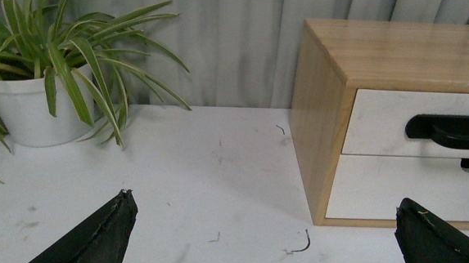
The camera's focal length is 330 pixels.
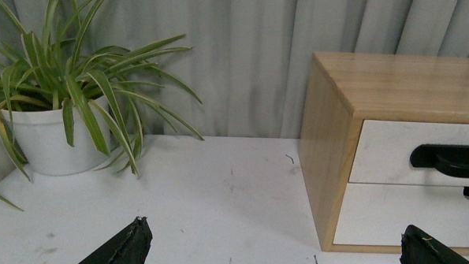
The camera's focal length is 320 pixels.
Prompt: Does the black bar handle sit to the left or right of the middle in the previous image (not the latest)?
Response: Right

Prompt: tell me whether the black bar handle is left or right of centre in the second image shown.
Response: Right

